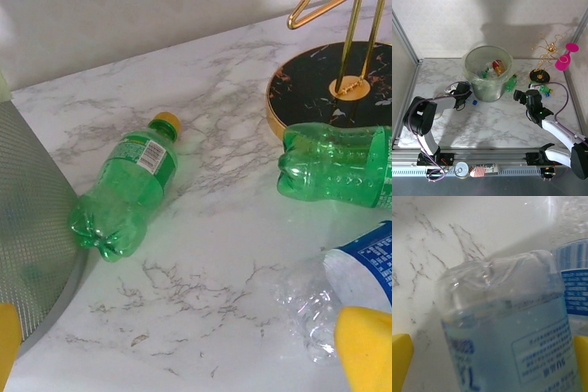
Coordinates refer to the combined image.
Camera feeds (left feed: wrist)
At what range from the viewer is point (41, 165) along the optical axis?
241mm

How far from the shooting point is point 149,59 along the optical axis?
0.46m

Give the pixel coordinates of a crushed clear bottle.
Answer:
[371,286]

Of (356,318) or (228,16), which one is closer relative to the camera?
(356,318)

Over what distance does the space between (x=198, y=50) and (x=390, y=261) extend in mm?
366

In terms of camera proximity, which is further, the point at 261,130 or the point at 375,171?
the point at 261,130

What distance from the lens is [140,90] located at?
417mm

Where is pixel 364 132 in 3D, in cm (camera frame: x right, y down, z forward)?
(12.0, -4.6, 23.8)

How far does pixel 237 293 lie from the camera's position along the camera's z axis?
0.811ft

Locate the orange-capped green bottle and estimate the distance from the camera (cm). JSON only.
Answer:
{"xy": [130, 192], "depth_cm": 25.7}

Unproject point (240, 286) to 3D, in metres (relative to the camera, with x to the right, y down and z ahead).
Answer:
(0.034, 0.070, 0.250)

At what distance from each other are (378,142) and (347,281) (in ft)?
0.33

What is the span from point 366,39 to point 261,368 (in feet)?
1.23

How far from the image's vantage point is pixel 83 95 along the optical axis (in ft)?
1.44

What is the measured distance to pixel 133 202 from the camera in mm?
255

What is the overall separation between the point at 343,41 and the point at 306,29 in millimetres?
53

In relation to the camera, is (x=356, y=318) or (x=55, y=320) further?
(x=55, y=320)

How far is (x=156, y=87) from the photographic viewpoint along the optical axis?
1.357 ft

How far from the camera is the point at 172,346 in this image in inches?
9.19
